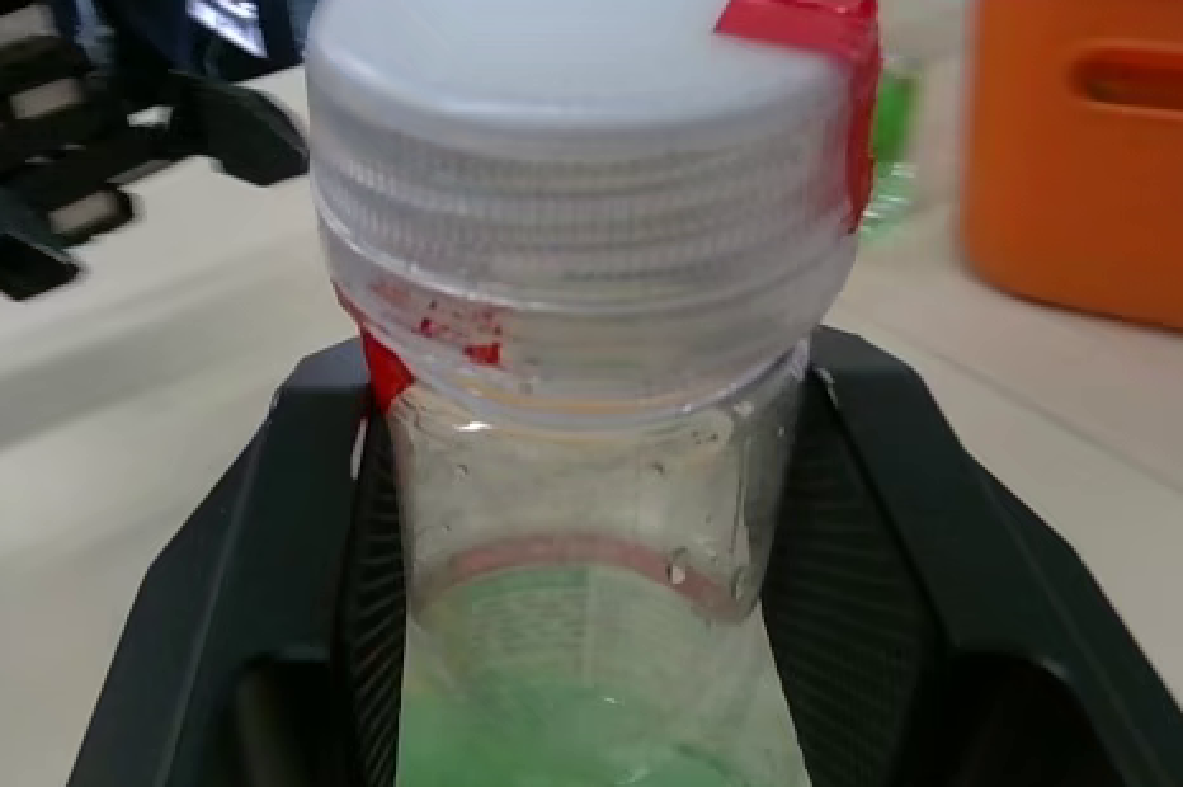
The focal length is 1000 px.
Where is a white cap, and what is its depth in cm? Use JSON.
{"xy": [582, 194], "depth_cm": 5.7}
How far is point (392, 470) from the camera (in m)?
0.075
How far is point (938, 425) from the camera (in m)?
0.068
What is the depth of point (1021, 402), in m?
0.385
